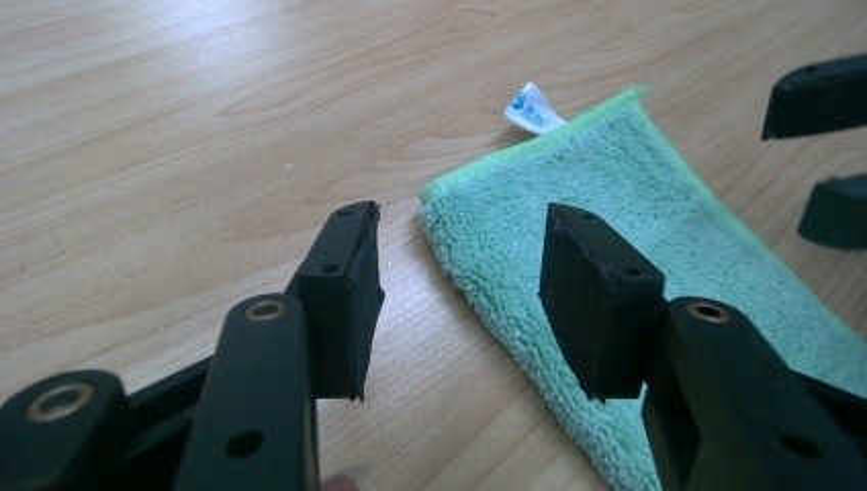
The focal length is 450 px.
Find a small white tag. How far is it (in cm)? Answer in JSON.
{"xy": [530, 113], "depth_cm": 19.6}
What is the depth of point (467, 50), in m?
0.227
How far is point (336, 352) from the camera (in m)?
0.078
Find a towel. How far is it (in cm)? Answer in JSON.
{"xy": [604, 166], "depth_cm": 19.6}
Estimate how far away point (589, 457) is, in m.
0.146
